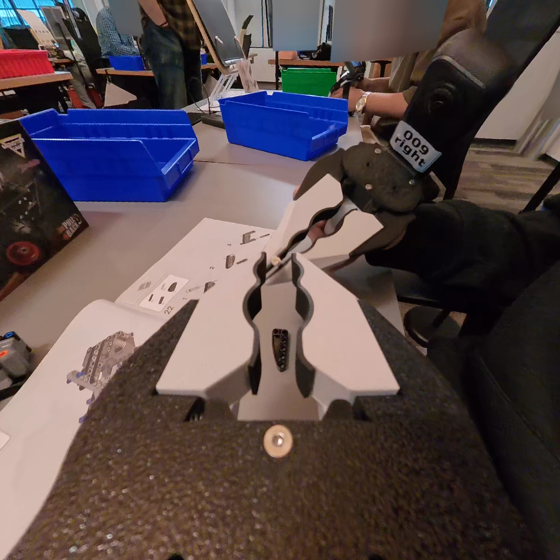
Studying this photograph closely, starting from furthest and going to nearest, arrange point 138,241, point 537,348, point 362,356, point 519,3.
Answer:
point 138,241 > point 537,348 > point 519,3 > point 362,356

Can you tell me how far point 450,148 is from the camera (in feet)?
0.53

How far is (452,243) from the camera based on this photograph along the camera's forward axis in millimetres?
259

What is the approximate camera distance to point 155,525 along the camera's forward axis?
0.04 meters

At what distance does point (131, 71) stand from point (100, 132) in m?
2.71

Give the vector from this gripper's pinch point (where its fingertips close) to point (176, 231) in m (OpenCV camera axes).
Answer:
(-0.157, -0.059, 0.205)

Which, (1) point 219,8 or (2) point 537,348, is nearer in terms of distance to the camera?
(2) point 537,348

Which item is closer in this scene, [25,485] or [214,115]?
[25,485]

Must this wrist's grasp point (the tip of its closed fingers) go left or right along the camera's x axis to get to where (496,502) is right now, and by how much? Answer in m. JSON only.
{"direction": "right", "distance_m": 0.041}

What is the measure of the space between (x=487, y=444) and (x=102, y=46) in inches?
159.40

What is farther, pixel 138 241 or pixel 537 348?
pixel 138 241

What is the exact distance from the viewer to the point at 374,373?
0.224 ft

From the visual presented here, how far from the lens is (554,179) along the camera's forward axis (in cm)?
61.2

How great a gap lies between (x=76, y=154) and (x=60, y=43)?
522.5 cm

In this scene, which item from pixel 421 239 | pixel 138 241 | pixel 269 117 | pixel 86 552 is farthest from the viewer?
pixel 269 117

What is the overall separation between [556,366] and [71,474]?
0.839ft

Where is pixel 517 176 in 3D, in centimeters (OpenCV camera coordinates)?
(237.4, -103.6, 234.8)

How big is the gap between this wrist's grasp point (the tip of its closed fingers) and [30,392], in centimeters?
22.7

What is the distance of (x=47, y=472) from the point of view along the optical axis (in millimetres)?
156

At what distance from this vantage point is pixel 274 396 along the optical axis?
0.632 feet

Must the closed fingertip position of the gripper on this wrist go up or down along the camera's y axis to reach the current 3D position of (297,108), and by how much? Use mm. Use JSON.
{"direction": "up", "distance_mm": 500}

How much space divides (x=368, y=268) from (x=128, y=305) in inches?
11.20

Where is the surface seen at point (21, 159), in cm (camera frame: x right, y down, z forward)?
(-29.9, -13.9, 27.1)

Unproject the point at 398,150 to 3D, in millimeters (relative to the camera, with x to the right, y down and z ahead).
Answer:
(101, -110, 200)

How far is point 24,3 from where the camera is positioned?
12.415 feet

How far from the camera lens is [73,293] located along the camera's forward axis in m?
0.27

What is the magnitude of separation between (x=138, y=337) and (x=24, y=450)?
0.320 feet
